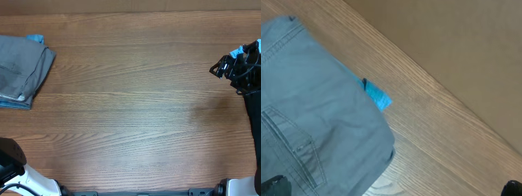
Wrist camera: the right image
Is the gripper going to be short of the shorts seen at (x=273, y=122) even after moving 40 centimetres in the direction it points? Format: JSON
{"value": false}

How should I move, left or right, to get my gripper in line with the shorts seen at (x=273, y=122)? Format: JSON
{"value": "left"}

